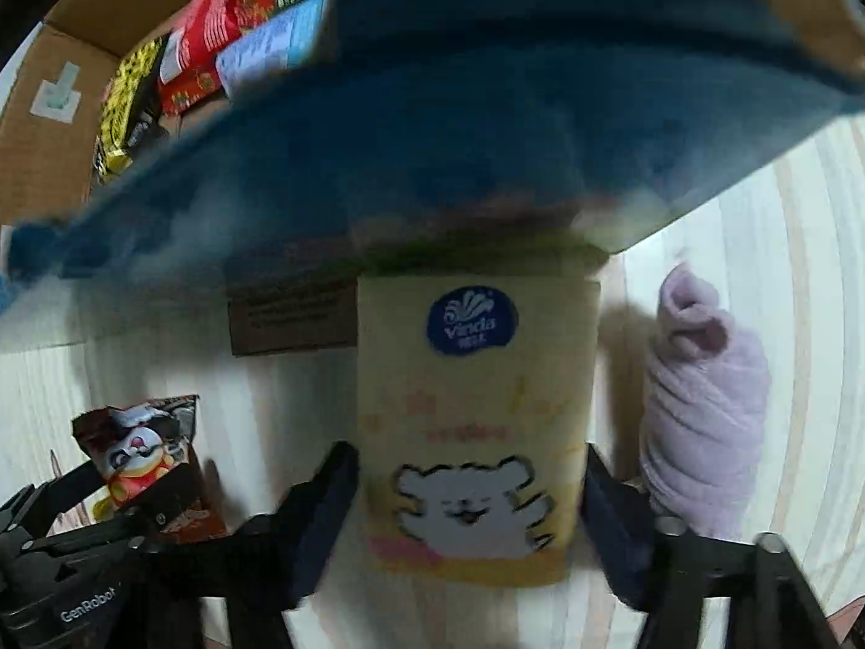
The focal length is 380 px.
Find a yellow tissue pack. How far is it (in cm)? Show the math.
Location: (475, 424)
Opposite edges: (357, 399), (589, 422)
Size in the image = √((589 − 357)² + (422 − 399)²) = 233 px
Actual size ≈ 6.3 cm
Depth = focal length × actual size / size in the image = 380 × 6.3 / 233 = 10.3 cm
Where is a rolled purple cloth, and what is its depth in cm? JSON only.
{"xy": [706, 419], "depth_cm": 9.7}
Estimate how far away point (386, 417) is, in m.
0.102
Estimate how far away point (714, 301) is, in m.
0.095
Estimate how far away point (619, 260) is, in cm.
12.6
